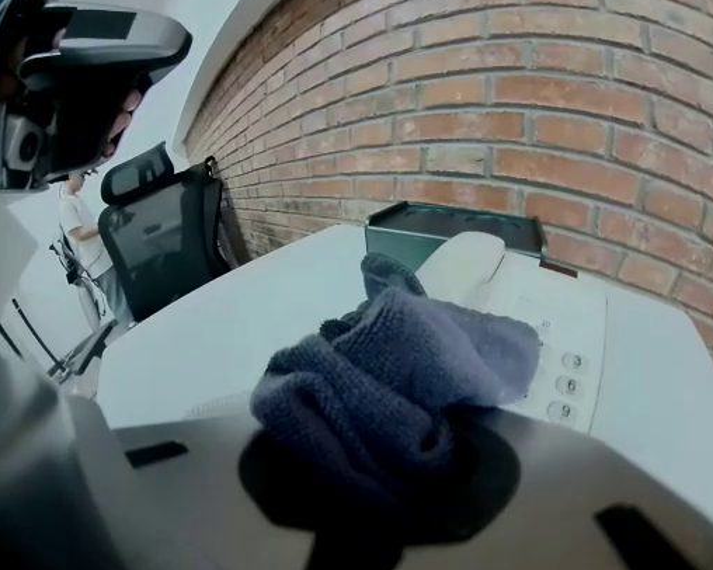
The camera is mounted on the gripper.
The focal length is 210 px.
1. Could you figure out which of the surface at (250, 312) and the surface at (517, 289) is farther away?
The surface at (250, 312)
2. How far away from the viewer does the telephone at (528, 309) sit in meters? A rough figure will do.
0.13 m
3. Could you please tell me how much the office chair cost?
I'm sorry, but the chair's price can't be told from the photo.
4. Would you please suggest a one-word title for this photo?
Workspace
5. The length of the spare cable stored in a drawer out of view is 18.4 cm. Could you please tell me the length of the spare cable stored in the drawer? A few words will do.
It is 18.4 cm.
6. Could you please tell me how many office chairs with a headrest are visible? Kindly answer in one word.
One
